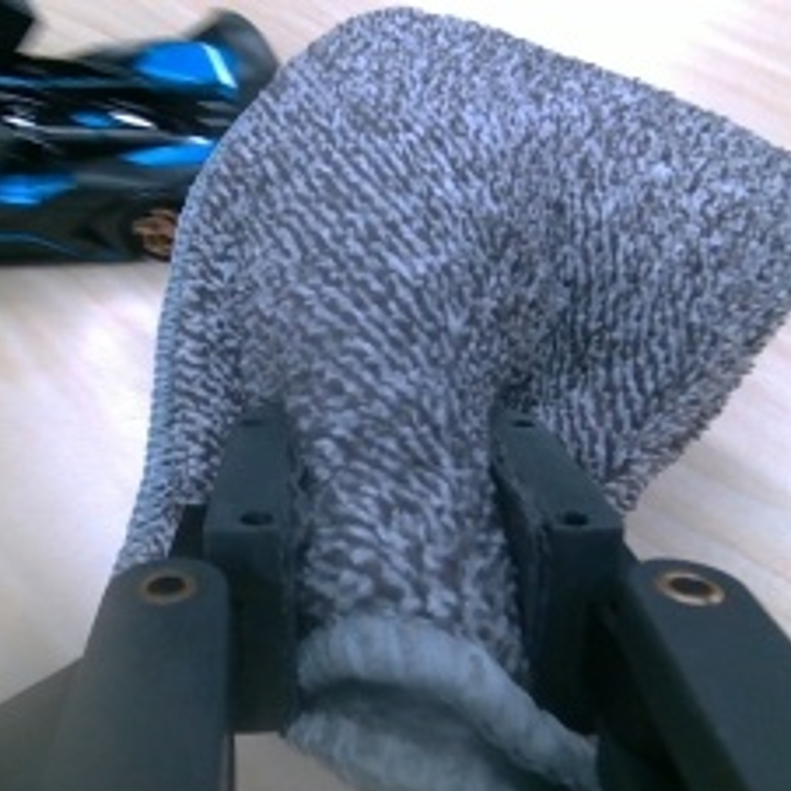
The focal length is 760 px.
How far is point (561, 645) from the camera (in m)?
0.07
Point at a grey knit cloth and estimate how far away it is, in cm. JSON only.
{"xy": [488, 236], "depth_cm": 9.7}
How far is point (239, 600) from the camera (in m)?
0.07
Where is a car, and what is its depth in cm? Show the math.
Location: (117, 113)
Opposite edges: (0, 63), (27, 261)
Size in the image = √((27 - 0)² + (261 - 63)²) = 200 px
Actual size ≈ 5.5 cm
Distance from the camera = focal length × actual size / size in the image = 760 × 5.5 / 200 = 20.9 cm
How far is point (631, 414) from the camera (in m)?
0.10
